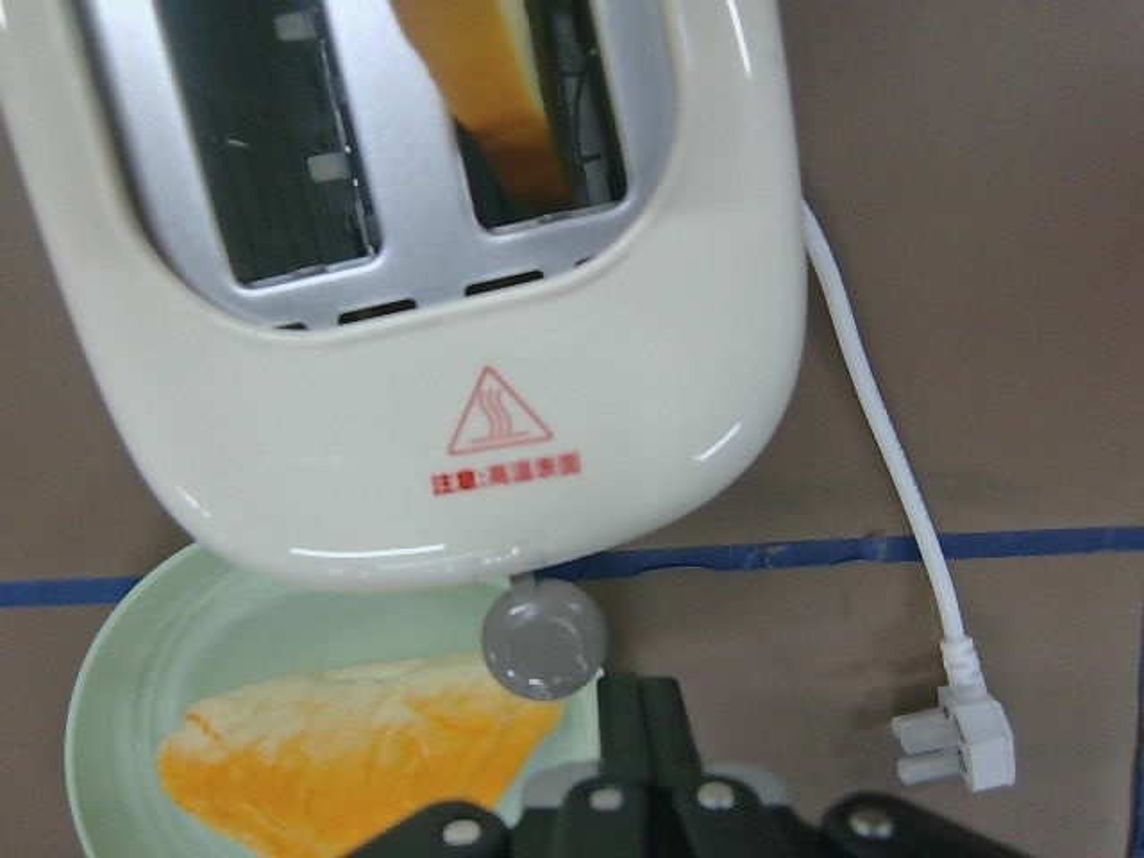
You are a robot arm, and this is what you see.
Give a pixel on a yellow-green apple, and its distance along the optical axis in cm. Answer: I can't answer that: there isn't a yellow-green apple in the photo.
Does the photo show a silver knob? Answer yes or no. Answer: yes
